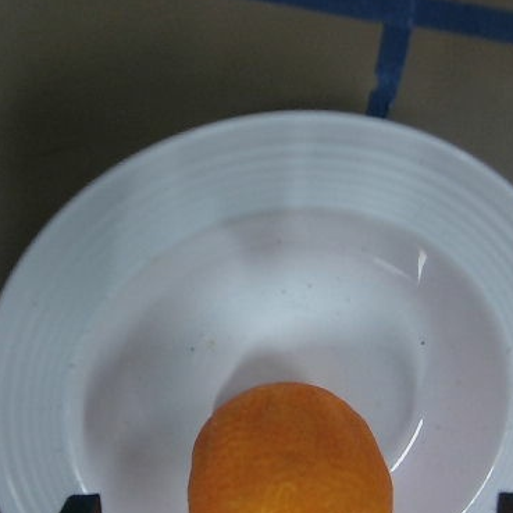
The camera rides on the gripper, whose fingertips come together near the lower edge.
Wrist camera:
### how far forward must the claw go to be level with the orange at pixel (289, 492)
37 mm

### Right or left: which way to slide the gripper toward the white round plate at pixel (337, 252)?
right

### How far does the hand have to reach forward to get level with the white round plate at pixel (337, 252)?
80 mm

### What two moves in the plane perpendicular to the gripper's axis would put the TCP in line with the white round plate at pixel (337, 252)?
right: 21 mm; up: 59 mm

